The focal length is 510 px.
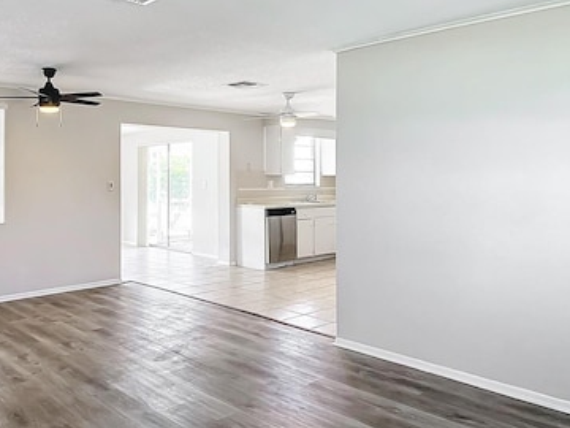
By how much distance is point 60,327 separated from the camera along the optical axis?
484cm

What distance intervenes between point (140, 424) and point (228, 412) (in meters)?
0.53

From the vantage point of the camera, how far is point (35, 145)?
19.4 ft

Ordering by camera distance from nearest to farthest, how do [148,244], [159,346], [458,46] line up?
[458,46], [159,346], [148,244]

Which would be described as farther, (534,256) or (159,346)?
(159,346)

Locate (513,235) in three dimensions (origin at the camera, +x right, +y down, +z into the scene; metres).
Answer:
(1.48, 0.13, 3.52)

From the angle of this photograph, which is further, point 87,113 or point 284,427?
point 87,113

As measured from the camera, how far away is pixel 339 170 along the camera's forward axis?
14.4ft

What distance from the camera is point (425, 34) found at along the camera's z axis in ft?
12.5

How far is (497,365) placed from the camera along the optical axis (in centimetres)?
364

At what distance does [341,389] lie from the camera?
142 inches

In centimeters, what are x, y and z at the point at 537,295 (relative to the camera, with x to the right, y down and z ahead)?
(158, 50, 344)

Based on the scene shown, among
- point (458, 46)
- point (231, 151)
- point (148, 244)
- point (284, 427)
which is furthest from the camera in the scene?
point (148, 244)

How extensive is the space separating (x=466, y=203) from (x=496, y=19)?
4.12 ft

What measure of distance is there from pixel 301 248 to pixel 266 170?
1.45 m

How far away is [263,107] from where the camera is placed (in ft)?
25.7

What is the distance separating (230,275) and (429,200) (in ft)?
14.3

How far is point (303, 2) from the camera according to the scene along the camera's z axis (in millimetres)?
3111

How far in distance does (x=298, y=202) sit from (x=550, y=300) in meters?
6.15

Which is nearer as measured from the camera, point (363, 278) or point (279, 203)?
point (363, 278)

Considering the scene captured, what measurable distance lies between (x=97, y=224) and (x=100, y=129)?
1.25 meters

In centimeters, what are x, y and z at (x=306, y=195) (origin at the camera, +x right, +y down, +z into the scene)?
(38, -36, 978)

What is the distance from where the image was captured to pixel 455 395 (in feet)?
11.7
